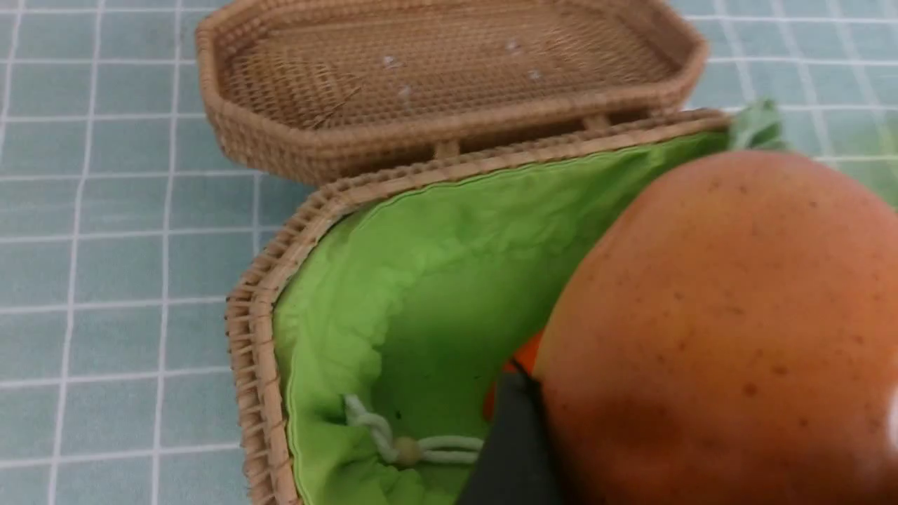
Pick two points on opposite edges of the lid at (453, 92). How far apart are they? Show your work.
True span ≈ 26.0 cm
Edge pixels: (200, 92), (690, 92)
Span in the image = 690 - 200 = 490 px
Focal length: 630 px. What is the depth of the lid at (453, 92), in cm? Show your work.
Distance = focal length * true span / span in the image = 630 * 26.0 / 490 = 33.4 cm
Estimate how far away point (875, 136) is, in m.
0.458
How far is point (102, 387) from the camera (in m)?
0.334
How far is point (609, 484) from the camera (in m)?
0.078
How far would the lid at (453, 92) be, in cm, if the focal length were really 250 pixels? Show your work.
Distance = focal length * true span / span in the image = 250 * 26.0 / 490 = 13.3 cm
